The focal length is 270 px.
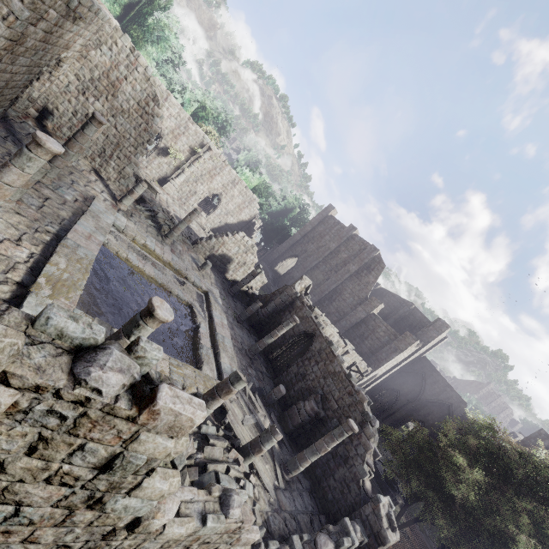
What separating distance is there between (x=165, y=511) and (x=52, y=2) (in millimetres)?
13026

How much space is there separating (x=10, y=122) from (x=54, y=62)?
3687 mm

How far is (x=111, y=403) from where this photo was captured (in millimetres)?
2537

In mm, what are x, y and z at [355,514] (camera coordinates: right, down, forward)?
(3521, 10413, 11922)

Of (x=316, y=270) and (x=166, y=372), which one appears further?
(x=316, y=270)

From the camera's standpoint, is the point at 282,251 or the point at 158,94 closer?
the point at 158,94

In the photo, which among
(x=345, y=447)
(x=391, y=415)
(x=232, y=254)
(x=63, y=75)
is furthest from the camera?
(x=391, y=415)

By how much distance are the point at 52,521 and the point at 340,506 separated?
13392 millimetres

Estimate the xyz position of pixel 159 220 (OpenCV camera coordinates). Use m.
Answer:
(-8.40, -3.93, 20.12)

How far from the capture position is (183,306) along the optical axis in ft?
51.3

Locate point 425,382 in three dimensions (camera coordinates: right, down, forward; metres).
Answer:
(18.27, 12.99, 33.12)

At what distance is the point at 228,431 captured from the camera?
37.1ft

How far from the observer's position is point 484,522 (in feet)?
48.2

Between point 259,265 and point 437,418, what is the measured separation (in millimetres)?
27316

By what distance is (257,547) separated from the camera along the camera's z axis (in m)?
7.90

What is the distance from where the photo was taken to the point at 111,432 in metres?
2.75

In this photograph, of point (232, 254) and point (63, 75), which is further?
point (232, 254)

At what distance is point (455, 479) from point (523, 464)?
4842 millimetres

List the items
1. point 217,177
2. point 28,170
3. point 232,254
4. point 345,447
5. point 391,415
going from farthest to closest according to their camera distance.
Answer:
1. point 391,415
2. point 217,177
3. point 232,254
4. point 345,447
5. point 28,170

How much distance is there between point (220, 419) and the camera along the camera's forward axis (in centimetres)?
1133

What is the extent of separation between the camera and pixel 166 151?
27172mm

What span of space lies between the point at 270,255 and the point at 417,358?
76.0 feet

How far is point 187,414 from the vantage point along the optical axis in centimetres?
287
